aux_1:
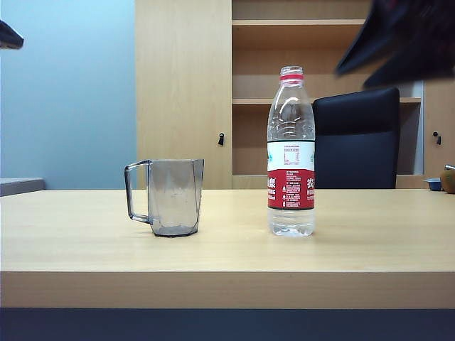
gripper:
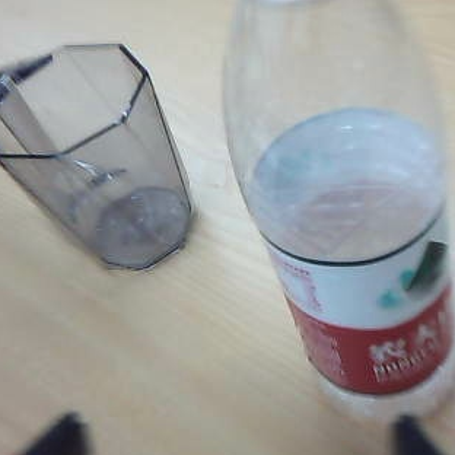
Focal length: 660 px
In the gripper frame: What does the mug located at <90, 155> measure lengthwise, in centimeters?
11.8 cm
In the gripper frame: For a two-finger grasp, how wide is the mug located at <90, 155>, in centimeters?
7.3 cm
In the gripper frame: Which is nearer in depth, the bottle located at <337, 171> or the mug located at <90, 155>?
The bottle
